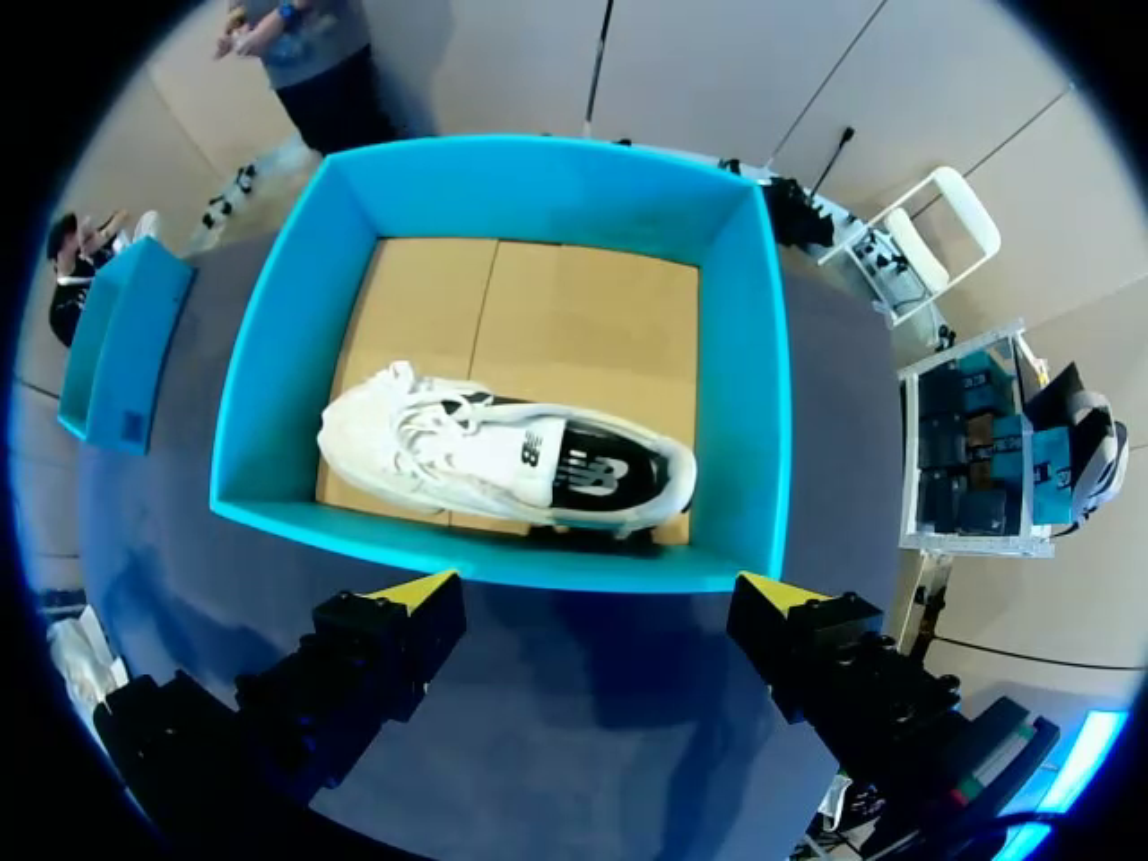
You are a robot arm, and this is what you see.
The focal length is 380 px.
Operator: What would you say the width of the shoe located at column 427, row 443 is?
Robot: ~0.07 m
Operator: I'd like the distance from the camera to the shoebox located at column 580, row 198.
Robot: ~0.28 m
